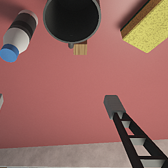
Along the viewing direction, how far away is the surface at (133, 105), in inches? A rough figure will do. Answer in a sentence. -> The z-distance from the camera to the surface at (133, 105) is 22 inches.
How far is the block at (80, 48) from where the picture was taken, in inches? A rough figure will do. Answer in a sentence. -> Measured from the camera, the block at (80, 48) is 14 inches away.
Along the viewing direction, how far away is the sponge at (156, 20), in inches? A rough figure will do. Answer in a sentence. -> The distance between the lens and the sponge at (156, 20) is 12 inches.
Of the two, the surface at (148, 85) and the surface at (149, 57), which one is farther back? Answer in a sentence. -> Comparing the surface at (149, 57) and the surface at (148, 85), the more distant object is the surface at (148, 85).
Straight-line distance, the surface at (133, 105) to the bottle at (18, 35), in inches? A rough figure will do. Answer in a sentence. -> The surface at (133, 105) and the bottle at (18, 35) are 17 inches apart.
